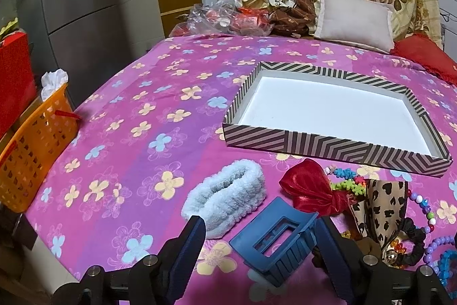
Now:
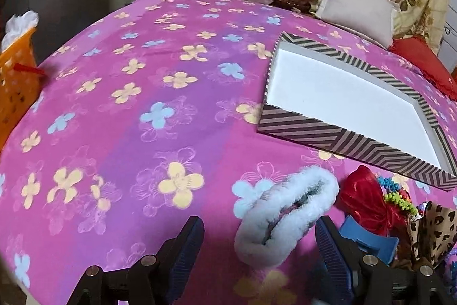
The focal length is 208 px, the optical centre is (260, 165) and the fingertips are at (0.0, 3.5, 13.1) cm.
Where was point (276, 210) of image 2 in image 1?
[208, 189]
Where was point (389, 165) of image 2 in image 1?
[350, 157]
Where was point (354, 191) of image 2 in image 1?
[293, 179]
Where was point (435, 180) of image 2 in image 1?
[414, 166]
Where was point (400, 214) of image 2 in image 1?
[354, 199]
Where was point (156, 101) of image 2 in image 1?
[160, 133]
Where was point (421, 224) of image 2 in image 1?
[366, 204]
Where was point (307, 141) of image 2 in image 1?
[264, 147]
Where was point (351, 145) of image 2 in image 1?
[300, 144]
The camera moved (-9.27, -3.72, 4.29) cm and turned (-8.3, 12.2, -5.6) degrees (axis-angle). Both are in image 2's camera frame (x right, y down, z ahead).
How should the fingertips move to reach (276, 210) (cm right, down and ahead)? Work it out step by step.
Same point in image 1: (208, 189)
Lens distortion: small
Without the rotation = (208, 189) rotated by (8.3, -12.2, 5.6) degrees = (157, 152)
Shift in x = 157 - 276 = -119 px
Pixels from centre = 157 - 260 = -103 px
Depth = (focal length × move right - pixels from centre × move ahead) / shift = (208 × (-9.27) - (-103) × 4.29) / (-119) = (-1928.16 - (-441.87)) / (-119) = -1486.29 / (-119) = 12.5 cm
Right of the camera = (x - centre x) × depth / focal length = (276 - 260) × 12.5 / 208 = 1.0 cm
Down from the camera = (y - centre y) × depth / focal length = (210 - 165) × 12.5 / 208 = 2.7 cm
Offset = (right, down, depth) - fingertips = (1.0, 2.7, 12.5) - (0.0, 3.5, 13.1) = (1.0, -0.8, -0.6) cm
If I closed now, would that point be between the fingertips? yes
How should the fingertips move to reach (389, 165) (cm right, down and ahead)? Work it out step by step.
Same point in image 1: (350, 157)
Lens distortion: too large to triangulate
Depth ≈ 21.3 cm
Right of the camera ≈ 15.4 cm
Down from the camera ≈ 0.0 cm
Offset = (right, down, depth) - fingertips = (15.4, 0.0, 21.3) - (0.0, 3.5, 13.1) = (15.4, -3.5, 8.2) cm
If I closed now, would that point be between the fingertips? no
